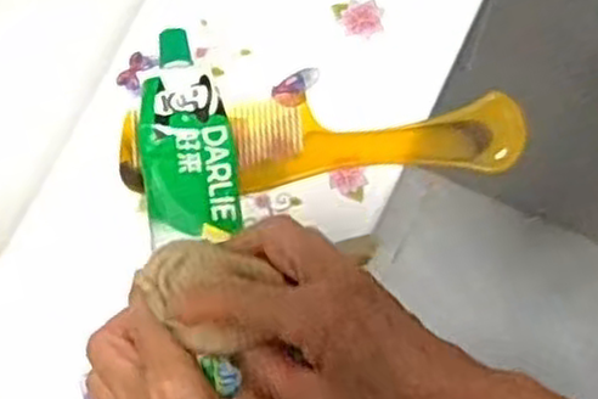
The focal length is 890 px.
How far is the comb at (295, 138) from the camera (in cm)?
46.3
